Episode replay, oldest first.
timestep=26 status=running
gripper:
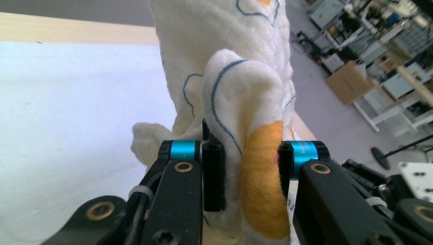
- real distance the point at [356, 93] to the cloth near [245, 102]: 3.10 m
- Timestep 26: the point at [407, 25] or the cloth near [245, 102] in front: the cloth near [245, 102]
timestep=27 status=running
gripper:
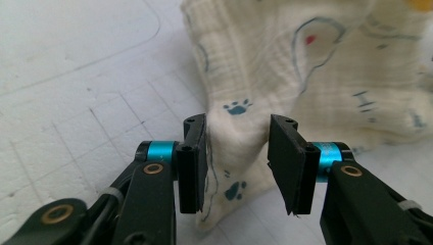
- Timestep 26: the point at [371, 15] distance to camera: 3.27 m
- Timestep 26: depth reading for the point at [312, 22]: 3.61 m
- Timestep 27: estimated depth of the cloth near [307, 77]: 0.12 m
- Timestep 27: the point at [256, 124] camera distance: 0.11 m
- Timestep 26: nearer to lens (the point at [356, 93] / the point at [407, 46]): the point at [356, 93]
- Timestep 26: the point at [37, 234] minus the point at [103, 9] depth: -1.13 m
